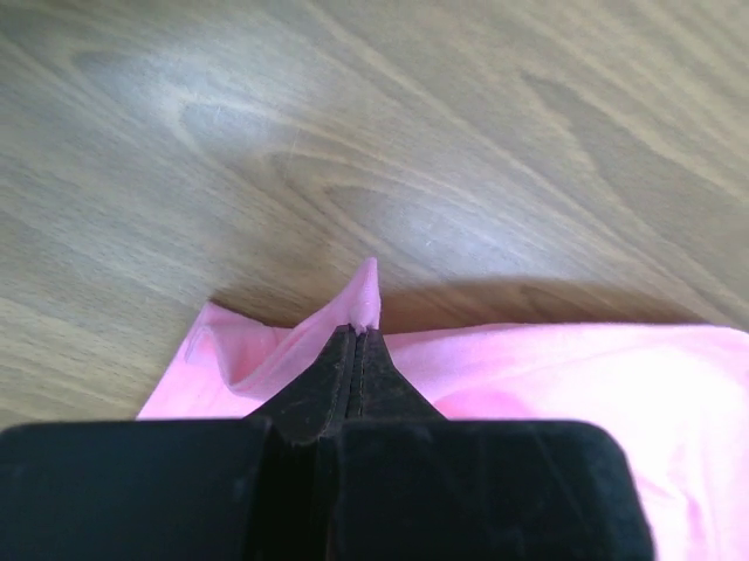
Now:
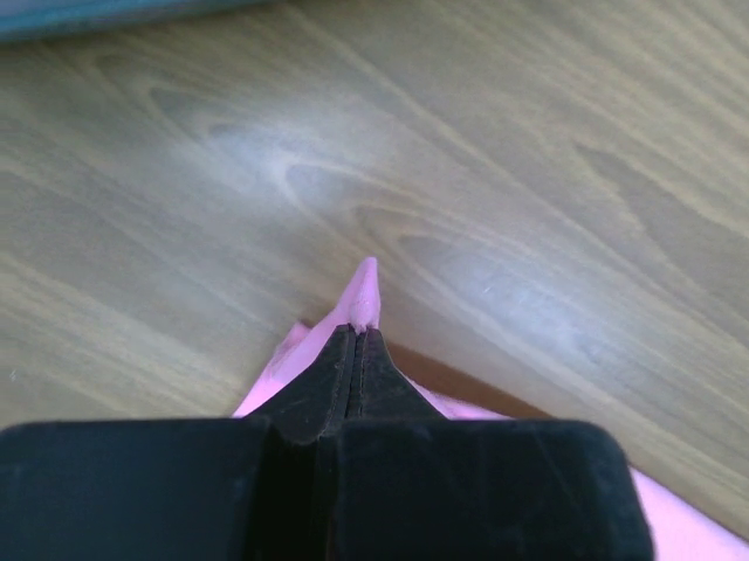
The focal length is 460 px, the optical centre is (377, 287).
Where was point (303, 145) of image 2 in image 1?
[199, 78]
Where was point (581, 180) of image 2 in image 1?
[528, 115]
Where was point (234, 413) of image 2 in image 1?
[149, 400]
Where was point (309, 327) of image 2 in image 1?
[227, 298]
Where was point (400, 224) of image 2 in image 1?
[325, 173]
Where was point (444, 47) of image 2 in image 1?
out of view
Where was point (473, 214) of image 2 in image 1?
[408, 158]
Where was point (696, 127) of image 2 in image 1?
[653, 51]
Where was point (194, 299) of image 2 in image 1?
[83, 273]
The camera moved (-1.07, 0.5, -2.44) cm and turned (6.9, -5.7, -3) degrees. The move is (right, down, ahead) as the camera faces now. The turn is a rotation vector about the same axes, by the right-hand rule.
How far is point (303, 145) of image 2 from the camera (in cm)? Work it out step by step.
Match in image 1: (199, 78)
Lens distortion: small
Corrected for the turn = (199, 78) rotated by (-6.9, 5.7, 3) degrees = (265, 140)
Shift in x = 265 - 303 = -38 px
Pixels from centre = 265 - 377 = -112 px
Depth = (focal length * move right - pixels from centre * move ahead) / shift = (460 * (-1.07) - (-112) * (-2.44)) / (-38) = (-492.2 - 273.28) / (-38) = -765.48 / (-38) = 20.1 cm
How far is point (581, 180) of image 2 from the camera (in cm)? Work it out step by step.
Match in image 1: (528, 115)
Lens distortion: small
Corrected for the turn = (528, 115) rotated by (-6.9, 5.7, 3) degrees = (582, 180)
Shift in x = 582 - 581 = 1 px, too small to triangulate
Depth ~ 20.6 cm
